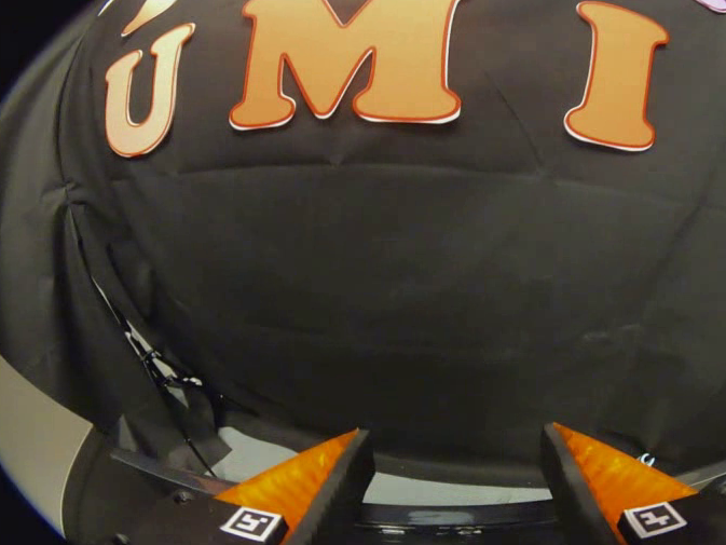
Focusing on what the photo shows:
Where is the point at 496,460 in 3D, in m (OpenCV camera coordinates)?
(0.340, 0.610, 0.787)

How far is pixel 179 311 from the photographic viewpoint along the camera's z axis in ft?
2.652

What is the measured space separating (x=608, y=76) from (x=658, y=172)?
0.724 feet

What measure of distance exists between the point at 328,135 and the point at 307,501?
21.36 inches

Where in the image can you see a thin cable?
[153, 359]

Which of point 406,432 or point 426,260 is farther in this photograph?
point 406,432

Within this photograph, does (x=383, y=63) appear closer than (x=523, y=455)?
Yes

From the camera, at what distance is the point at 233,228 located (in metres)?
0.636

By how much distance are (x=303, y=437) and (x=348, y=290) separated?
0.642 meters

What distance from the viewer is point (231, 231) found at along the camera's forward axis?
0.640m

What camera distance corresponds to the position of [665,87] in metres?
0.338

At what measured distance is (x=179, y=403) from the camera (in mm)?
924

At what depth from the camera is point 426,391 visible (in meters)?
0.724

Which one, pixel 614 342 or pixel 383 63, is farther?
pixel 614 342

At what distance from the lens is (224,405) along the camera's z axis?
1037mm

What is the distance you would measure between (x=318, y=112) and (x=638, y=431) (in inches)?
47.95

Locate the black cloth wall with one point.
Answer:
(450, 305)

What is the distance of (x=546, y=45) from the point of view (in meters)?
0.372

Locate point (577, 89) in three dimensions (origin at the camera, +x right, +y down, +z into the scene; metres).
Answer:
(0.308, -0.349, 0.398)
